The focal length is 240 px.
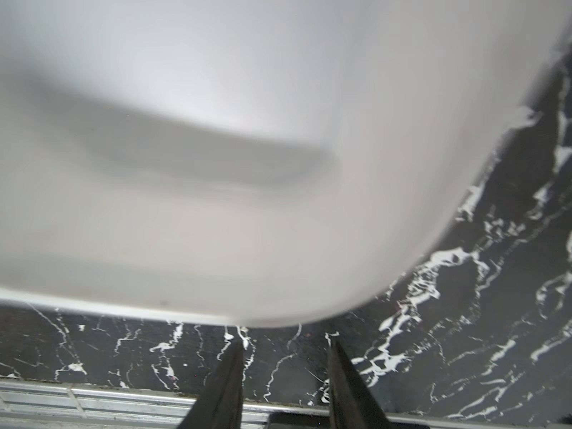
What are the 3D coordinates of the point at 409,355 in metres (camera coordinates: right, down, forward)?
(0.110, 0.118, 0.211)

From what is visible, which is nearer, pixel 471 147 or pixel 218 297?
pixel 471 147

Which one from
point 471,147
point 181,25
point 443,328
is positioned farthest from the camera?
point 443,328

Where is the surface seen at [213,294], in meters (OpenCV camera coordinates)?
(-0.051, 0.053, 0.169)

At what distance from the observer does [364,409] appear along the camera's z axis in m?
0.06

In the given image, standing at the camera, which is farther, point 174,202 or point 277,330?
point 277,330

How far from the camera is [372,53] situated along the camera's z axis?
0.10 metres

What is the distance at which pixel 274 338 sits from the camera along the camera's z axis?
0.20 meters

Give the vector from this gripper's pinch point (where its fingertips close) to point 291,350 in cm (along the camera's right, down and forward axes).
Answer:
(0.4, 5.8, 11.1)

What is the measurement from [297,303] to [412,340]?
107 mm

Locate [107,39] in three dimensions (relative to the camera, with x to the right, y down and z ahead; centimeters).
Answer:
(-7.1, -6.5, 9.6)

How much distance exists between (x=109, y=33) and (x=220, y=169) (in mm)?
64

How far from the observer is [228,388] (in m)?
0.07

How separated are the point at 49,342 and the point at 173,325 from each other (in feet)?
0.35

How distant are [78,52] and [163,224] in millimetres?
80

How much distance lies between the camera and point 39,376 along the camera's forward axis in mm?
222

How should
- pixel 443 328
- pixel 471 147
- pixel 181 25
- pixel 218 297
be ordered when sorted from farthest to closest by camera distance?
pixel 443 328, pixel 218 297, pixel 471 147, pixel 181 25

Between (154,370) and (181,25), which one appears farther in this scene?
(154,370)

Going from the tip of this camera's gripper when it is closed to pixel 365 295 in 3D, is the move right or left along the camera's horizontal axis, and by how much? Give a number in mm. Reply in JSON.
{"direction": "right", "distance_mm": 56}

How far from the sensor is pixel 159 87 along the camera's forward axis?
104 mm

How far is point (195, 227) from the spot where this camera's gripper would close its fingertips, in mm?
84

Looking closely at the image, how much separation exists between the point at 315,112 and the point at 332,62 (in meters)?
0.02

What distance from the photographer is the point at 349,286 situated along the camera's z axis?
0.17 m

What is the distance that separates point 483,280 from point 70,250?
10.70 inches

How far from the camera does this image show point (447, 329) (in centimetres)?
19.3

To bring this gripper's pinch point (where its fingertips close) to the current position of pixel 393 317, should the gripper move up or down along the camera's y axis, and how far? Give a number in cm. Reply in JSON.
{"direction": "down", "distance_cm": 2.3}

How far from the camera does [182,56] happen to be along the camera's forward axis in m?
0.10
